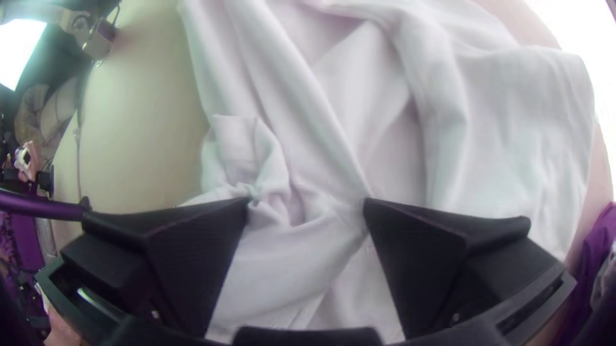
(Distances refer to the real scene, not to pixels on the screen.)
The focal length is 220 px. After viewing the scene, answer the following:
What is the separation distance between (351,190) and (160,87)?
8.78 inches

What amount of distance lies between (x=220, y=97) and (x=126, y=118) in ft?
0.583

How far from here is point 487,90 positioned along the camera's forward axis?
0.370ft

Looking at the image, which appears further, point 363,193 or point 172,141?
point 172,141

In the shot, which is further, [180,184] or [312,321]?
[180,184]

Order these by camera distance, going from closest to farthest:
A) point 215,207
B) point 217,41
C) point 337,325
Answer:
point 215,207, point 337,325, point 217,41

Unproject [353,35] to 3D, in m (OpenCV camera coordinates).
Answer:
(0.030, -0.075, 0.133)

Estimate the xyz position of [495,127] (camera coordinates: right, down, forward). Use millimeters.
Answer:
(127, -13, 109)

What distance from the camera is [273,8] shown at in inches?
6.77

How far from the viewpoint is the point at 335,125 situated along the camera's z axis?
0.114 meters

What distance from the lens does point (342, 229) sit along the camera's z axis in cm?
10.9

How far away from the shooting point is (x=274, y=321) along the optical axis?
0.111 metres

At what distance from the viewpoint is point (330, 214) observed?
0.109 meters

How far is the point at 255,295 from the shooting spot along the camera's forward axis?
0.107 m

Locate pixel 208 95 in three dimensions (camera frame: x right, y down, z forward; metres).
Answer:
(-0.072, -0.037, 0.144)

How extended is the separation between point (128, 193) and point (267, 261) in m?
0.188

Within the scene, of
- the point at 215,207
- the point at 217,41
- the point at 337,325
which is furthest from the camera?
the point at 217,41

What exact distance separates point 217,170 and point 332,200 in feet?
0.226

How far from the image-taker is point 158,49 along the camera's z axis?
8.55 inches

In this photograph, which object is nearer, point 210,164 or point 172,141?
point 210,164

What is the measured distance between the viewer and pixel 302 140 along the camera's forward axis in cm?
11.9

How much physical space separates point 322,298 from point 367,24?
0.588 feet
